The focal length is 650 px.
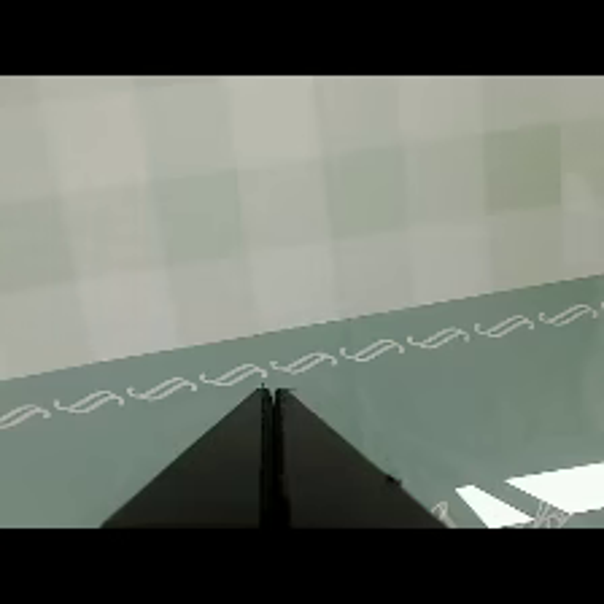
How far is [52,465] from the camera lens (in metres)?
0.309

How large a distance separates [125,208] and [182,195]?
26 millimetres

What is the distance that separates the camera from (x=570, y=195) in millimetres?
318

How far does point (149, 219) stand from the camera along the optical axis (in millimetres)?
289

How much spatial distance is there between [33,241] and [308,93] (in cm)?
13.7

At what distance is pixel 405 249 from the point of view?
311 millimetres

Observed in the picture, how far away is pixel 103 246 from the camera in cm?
28.9

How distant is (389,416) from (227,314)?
9.9cm

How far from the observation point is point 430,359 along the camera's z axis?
0.327 m

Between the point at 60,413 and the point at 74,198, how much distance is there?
0.101 m

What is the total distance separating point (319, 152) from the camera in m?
0.293

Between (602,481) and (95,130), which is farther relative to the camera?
(602,481)

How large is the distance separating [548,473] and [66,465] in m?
0.252

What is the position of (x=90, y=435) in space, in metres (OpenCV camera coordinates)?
(-0.091, 0.059, 0.308)

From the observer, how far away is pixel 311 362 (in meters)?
0.318

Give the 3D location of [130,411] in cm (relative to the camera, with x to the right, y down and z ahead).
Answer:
(-7.2, 4.7, 30.9)

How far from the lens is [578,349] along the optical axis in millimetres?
339

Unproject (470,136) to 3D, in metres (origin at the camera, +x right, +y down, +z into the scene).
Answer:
(0.088, -0.083, 0.303)

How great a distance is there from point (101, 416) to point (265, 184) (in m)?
0.133
